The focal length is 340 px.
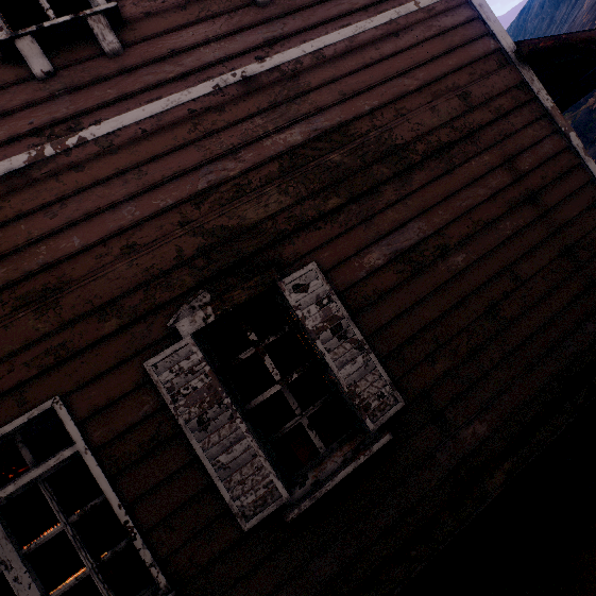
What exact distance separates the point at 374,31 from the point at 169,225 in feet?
9.25

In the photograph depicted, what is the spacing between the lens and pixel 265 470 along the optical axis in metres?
2.47

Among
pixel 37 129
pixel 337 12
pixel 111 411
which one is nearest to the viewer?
pixel 111 411

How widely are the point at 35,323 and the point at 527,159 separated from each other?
180 inches

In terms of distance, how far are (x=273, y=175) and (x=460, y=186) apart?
1797 millimetres

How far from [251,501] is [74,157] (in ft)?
9.44

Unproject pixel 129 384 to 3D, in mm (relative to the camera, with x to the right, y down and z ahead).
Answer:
(-1193, 608, 2475)

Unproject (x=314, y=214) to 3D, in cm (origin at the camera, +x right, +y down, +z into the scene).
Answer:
(15, -72, 290)

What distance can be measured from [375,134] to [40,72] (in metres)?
2.76

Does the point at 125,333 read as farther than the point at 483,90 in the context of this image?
No

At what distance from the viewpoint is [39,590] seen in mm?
2263

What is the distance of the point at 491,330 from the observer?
3.01 metres

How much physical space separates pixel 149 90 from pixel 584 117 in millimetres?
20759

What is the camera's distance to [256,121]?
9.71 feet

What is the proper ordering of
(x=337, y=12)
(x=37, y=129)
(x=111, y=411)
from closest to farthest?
(x=111, y=411) < (x=37, y=129) < (x=337, y=12)

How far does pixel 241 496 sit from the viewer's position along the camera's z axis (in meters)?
2.44

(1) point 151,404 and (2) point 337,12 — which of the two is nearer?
(1) point 151,404

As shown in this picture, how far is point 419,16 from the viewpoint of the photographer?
3433mm

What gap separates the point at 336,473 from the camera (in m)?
2.50

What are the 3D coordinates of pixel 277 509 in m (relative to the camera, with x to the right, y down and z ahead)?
(-0.14, 1.53, 2.51)

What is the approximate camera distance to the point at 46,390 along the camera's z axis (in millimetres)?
2391

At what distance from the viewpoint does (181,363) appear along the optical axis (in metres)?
2.49

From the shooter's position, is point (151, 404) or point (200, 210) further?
point (200, 210)
